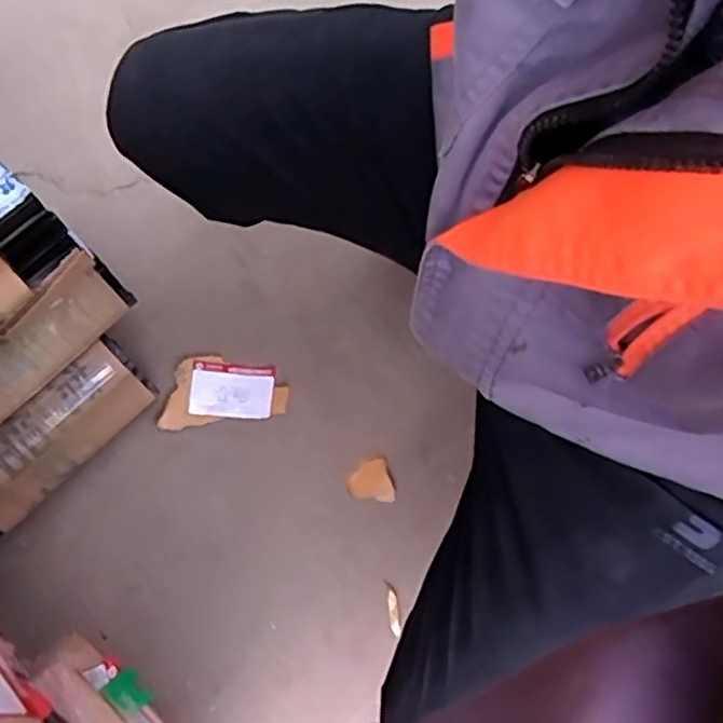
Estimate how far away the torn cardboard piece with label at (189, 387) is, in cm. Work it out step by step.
Edge pixels: (161, 412), (288, 393)
True size ~ 15.3 cm
Size in pixels = sqrt((288 - 161)**2 + (412 - 393)**2) = 128 px
Focal length ~ 670 px
Depth = focal length * true size / size in pixels = 670 * 15.3 / 128 = 80.1 cm
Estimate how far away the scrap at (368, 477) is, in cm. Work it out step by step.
Edge pixels: (346, 483), (394, 483)
True size ~ 5.6 cm
Size in pixels = 394 - 346 = 48 px
Depth = focal length * true size / size in pixels = 670 * 5.6 / 48 = 78.2 cm
